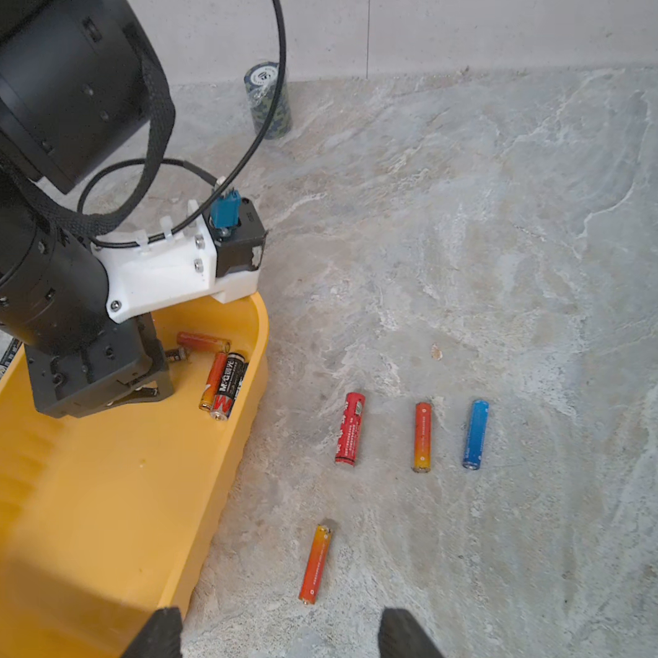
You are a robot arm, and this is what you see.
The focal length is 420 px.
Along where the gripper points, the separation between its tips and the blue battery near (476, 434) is 6.6 inches.
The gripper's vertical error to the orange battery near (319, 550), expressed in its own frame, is 4.4 inches down.
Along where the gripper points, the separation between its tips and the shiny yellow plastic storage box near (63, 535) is 6.3 inches.
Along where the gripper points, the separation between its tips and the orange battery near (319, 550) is 5.0 inches.
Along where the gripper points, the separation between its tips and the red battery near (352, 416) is 7.3 inches.
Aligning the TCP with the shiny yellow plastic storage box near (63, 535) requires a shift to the left.
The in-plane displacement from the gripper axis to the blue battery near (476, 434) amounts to 5.0 inches to the right and 2.3 inches down.
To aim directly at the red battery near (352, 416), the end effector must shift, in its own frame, down.
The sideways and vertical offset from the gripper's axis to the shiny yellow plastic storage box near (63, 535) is 6.1 inches to the left and 5.2 inches down.
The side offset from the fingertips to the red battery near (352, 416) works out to 1.9 inches to the right.
